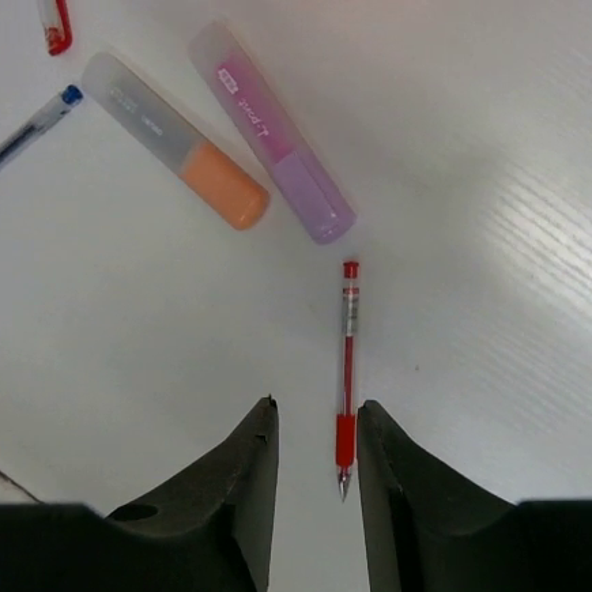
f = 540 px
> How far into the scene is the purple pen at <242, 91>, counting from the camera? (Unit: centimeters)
That's 25.8 cm.
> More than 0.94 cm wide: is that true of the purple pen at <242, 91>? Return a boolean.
True
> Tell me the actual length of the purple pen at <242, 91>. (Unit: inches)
around 4.8 in
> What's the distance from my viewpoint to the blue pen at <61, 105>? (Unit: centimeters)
Depth: 28.9 cm.
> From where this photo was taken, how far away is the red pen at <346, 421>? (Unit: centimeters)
I'd say 29.5 cm.
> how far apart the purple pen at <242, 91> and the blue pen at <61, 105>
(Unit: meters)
That's roughly 0.109 m.
